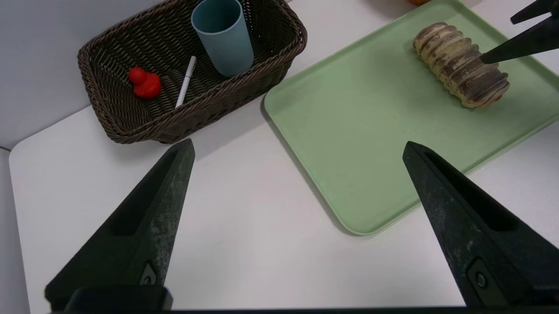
**Question:** relative to the red toy duck, is the tray at column 367, row 101 left or right in the picture?
a. right
b. left
**Answer:** a

**Question:** quick one: in the image, would the red toy duck go down or up to get to the blue-grey cup?
a. up
b. down
**Answer:** a

**Question:** Which horizontal direction does the brown basket at column 152, row 42 take toward the tray at column 367, row 101 in this image, right or left?
a. right
b. left
**Answer:** a

**Question:** select one, left or right: which side of the tray at column 367, row 101 is the blue-grey cup on in the picture?
a. right
b. left
**Answer:** b

**Question:** In image coordinates, must the blue-grey cup move up or down to reach the tray at column 367, row 101?
a. up
b. down
**Answer:** b

**Question:** Quick check: is the red toy duck too wide for fingers that open to 7.3 cm?
a. No
b. Yes
**Answer:** a

